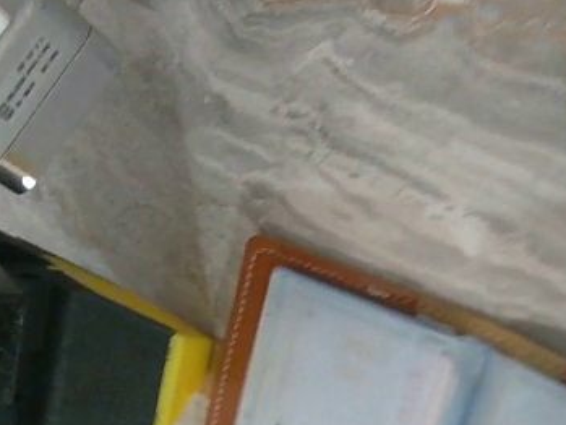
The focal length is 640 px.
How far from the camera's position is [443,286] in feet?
0.566

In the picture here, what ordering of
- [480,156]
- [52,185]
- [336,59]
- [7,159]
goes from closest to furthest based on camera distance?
[7,159]
[480,156]
[336,59]
[52,185]

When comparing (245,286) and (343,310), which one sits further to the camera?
(245,286)

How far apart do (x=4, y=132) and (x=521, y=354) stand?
131mm

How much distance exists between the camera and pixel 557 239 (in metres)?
0.156

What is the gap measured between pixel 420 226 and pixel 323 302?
35 millimetres

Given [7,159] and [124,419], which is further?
[124,419]

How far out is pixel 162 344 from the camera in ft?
0.587

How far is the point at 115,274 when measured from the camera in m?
0.242

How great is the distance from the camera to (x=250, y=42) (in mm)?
206

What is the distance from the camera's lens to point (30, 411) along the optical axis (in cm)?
16.4

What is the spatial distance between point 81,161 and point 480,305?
16.1 cm

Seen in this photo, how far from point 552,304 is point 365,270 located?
53mm

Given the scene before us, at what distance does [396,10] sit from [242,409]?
0.424 ft

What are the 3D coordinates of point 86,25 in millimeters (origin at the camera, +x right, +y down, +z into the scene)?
(-44, -42, 149)

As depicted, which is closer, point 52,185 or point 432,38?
point 432,38

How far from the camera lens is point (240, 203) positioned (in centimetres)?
21.0

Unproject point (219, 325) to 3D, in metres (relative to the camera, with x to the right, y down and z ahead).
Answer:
(-0.022, 0.039, 0.216)

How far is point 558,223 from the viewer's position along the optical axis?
15.6 centimetres

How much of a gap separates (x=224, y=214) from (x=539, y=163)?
10.0 cm

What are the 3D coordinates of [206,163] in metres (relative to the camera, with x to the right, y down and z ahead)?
(-0.025, -0.016, 0.217)

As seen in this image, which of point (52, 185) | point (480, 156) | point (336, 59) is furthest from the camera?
point (52, 185)

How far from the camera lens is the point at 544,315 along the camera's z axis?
0.158 meters
